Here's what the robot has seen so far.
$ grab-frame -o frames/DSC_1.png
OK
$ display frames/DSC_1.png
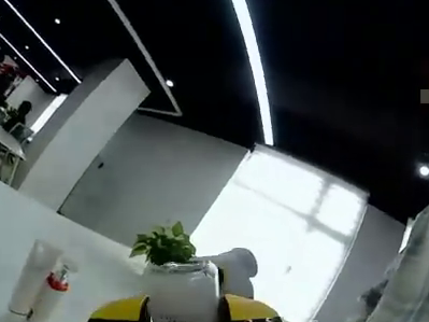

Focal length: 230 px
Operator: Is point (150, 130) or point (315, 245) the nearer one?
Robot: Point (315, 245).
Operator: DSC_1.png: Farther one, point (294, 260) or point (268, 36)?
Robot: Point (294, 260).
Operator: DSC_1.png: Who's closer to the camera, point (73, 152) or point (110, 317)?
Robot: Point (110, 317).
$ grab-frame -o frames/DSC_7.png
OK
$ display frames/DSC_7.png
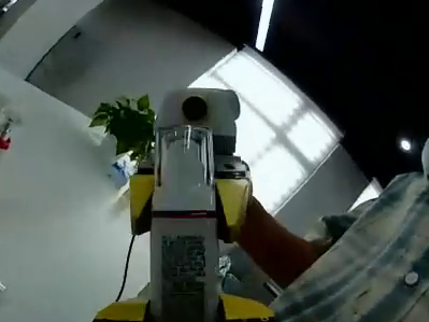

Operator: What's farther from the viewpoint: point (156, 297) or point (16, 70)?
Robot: Point (16, 70).
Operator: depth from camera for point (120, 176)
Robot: Approx. 0.92m.
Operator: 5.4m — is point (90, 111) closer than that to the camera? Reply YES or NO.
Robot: YES.
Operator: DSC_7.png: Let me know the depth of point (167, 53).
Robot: Approx. 2.70m.
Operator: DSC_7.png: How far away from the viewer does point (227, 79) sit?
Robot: Approx. 2.70m.
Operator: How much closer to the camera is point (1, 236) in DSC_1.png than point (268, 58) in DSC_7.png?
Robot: 2.33m.
